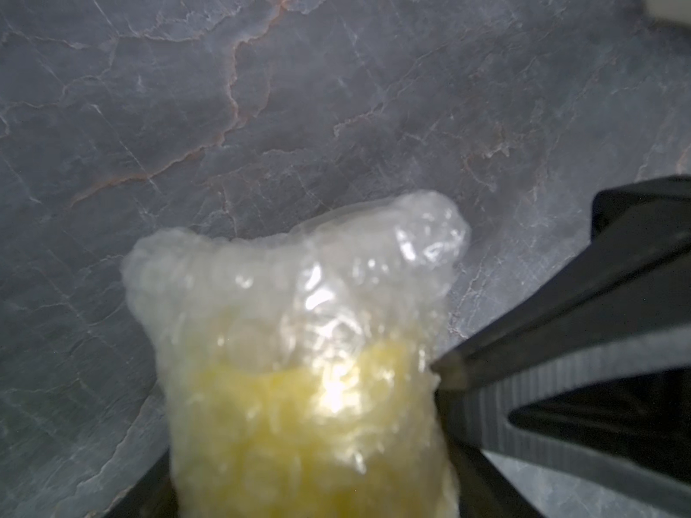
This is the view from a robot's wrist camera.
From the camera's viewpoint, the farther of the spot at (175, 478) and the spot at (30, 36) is the spot at (30, 36).
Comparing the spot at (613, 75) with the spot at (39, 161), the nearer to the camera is the spot at (39, 161).
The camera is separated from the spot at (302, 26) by 15 cm.
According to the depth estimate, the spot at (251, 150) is 14 cm from the camera.
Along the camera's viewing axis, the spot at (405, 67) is 17 cm out.
